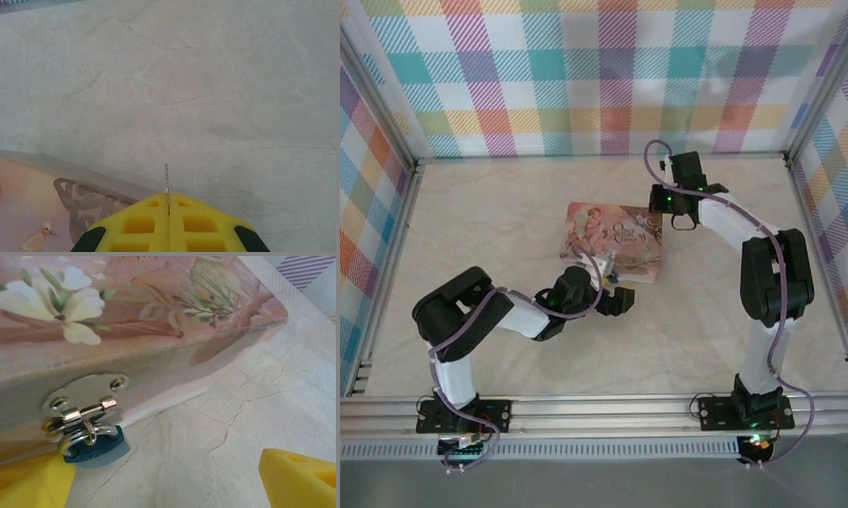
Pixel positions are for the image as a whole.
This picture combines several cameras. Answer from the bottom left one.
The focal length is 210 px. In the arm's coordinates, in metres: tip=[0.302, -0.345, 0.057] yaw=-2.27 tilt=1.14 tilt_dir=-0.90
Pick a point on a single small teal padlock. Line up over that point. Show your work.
Single small teal padlock: at (97, 448)
Spot straight below the gripper: (140, 477)
Gap right in the picture ≈ -0.031 m
Gap up in the picture ≈ 0.001 m
Picture right, in the arm's axes = (cos(yaw), sin(yaw)) = (cos(-2.27), sin(-2.27)) = (-0.644, -0.765)
Picture up, in the arm's axes = (-sin(yaw), cos(yaw)) = (0.765, -0.644)
Move = gap right × picture right + gap up × picture up = -0.031 × (-0.644, -0.765) + 0.001 × (0.765, -0.644) = (0.021, 0.023) m
Goal = tip + move = (0.302, -0.345) + (0.021, 0.023) = (0.323, -0.322) m
Length of the move = √(0.021² + 0.023²) = 0.031 m
Already lined up (within 0.02 m)? 0.031 ≥ 0.02, so no
